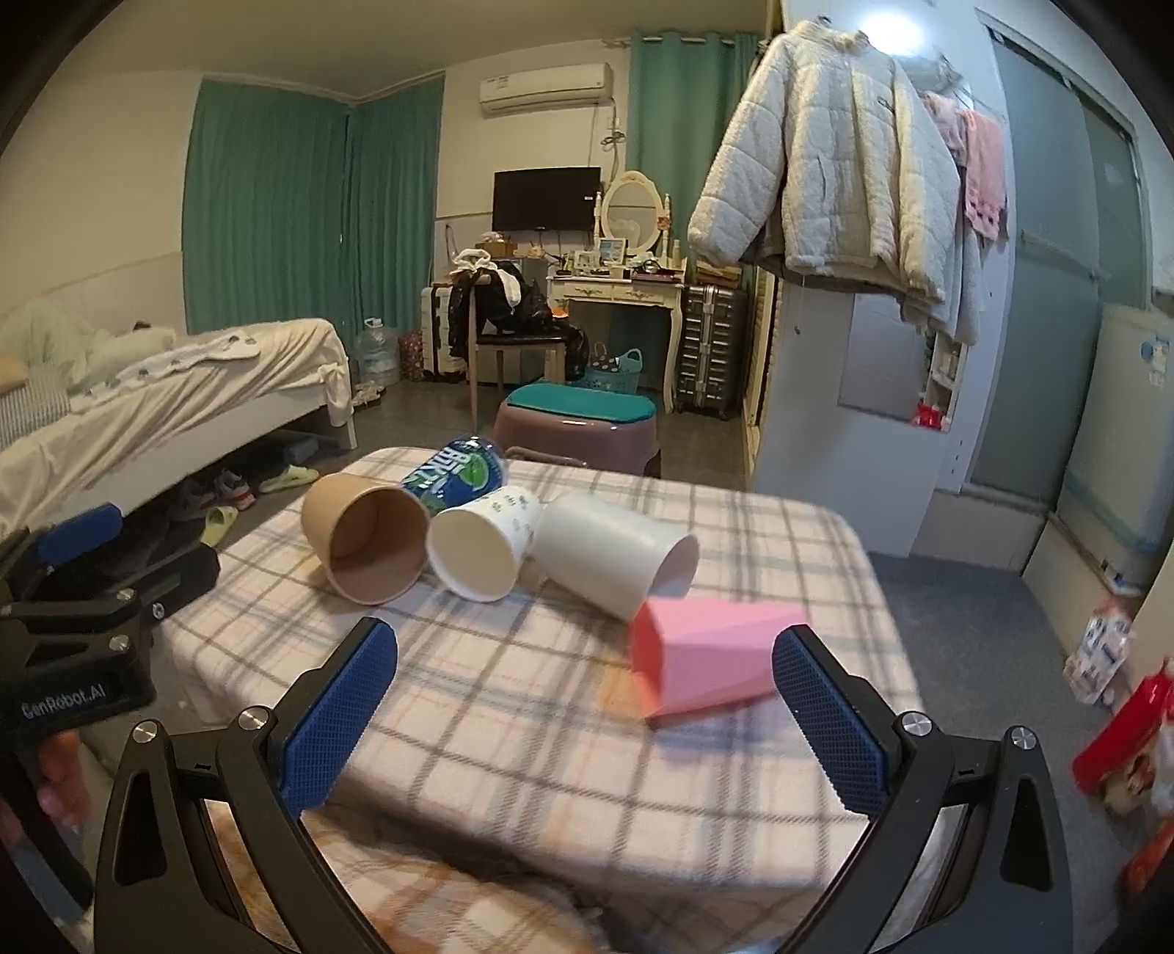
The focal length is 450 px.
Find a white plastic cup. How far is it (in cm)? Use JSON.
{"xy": [613, 550], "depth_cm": 28.5}
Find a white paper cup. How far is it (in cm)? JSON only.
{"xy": [480, 541], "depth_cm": 30.2}
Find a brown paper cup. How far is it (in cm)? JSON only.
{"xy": [367, 543], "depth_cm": 36.2}
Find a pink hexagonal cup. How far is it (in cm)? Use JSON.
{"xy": [708, 657], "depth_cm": 20.8}
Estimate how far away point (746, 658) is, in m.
0.211
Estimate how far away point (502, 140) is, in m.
2.372
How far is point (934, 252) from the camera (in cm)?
65.9
